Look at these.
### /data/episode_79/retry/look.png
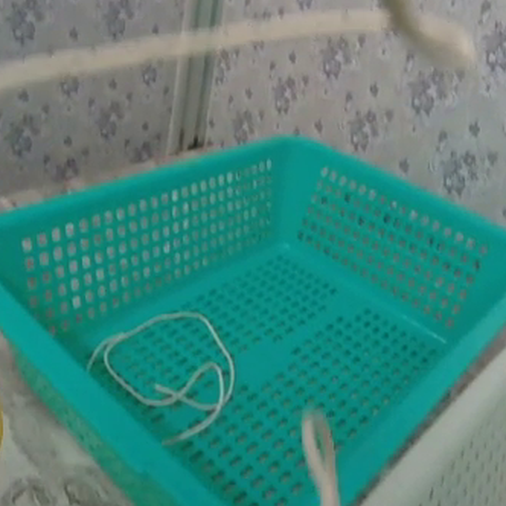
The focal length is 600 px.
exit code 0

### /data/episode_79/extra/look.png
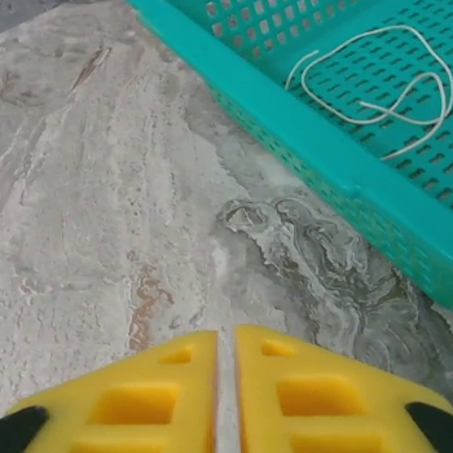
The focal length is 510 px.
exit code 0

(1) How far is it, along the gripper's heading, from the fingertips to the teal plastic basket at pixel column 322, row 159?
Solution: 70 millimeters
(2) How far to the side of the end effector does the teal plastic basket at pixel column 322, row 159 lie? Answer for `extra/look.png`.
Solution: right 30 millimeters
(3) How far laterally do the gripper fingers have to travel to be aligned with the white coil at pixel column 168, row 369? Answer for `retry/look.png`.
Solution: left 57 millimeters
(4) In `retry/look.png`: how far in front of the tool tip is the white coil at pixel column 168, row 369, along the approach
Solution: 248 millimeters
